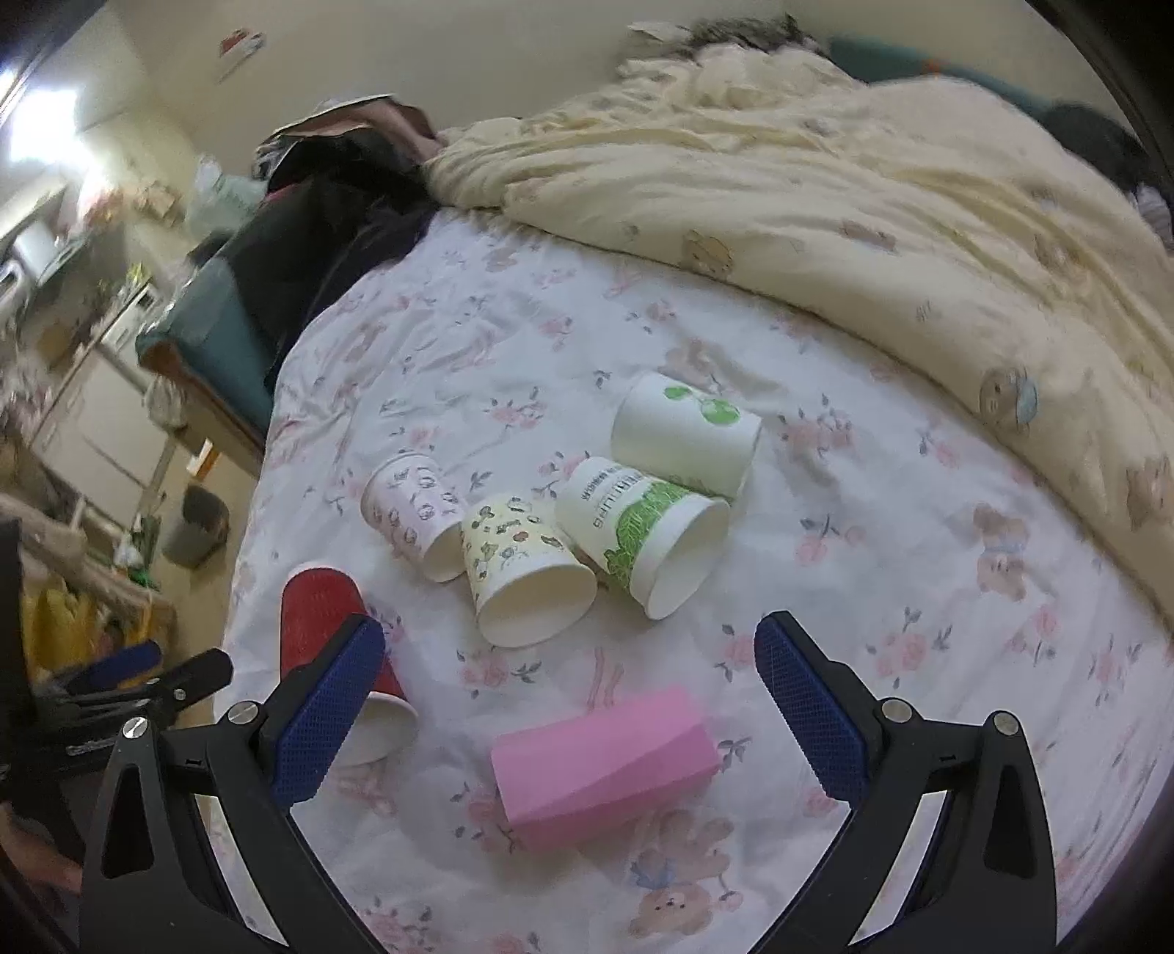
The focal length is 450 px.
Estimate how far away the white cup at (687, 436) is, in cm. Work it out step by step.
Physical size ≈ 8.2 cm
Edge pixels: (619, 409), (751, 462)
Size in pixels = √((751 - 619)² + (462 - 409)²) = 142 px
Distance from the camera = focal length · physical size / size in pixels = 450 · 8.2 / 142 = 26.0 cm
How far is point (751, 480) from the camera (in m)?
0.277
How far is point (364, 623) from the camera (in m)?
0.104
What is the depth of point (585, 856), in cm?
18.1
